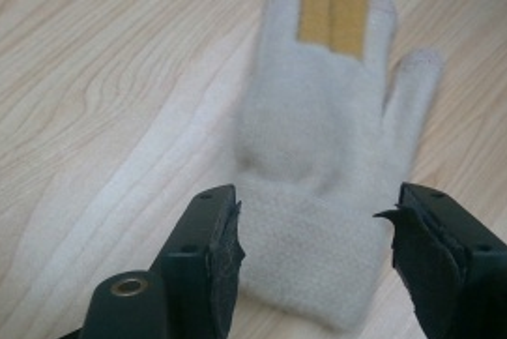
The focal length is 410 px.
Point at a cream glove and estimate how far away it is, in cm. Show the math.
Location: (326, 135)
Endpoints: (237, 127), (404, 176)
Size in the image = √((404 - 237)² + (176 - 127)²) = 174 px
Physical size ≈ 8.8 cm
Depth = focal length × physical size / size in the image = 410 × 8.8 / 174 = 20.7 cm
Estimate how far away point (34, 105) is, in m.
0.198
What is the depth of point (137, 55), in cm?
21.5
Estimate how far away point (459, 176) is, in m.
0.217
